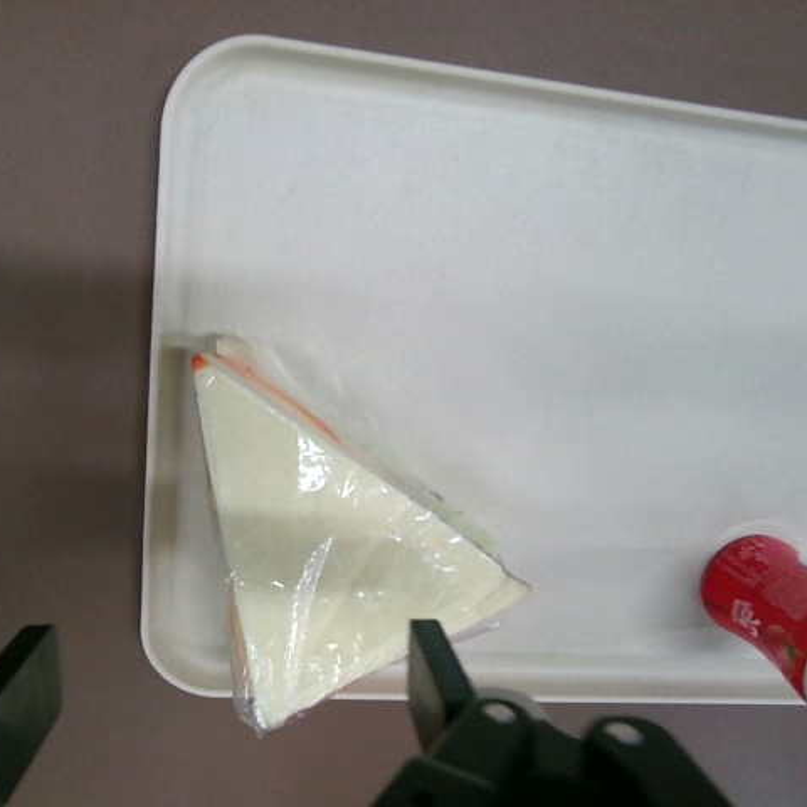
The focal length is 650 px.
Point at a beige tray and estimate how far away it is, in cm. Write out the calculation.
Pixel: (543, 253)
Opposite edges: (498, 684), (518, 77)
Span in pixels = sqrt((518 - 498)^2 + (684 - 77)^2) = 607 px
Physical span ≈ 27.0 cm
Distance from the camera = focal length * physical span / span in pixels = 650 * 27.0 / 607 = 28.9 cm
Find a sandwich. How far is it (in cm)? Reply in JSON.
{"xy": [325, 553], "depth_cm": 23.7}
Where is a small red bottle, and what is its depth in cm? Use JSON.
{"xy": [777, 612], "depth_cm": 27.3}
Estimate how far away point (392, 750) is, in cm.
32.4
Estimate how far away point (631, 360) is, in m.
0.282
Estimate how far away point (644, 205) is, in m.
0.265
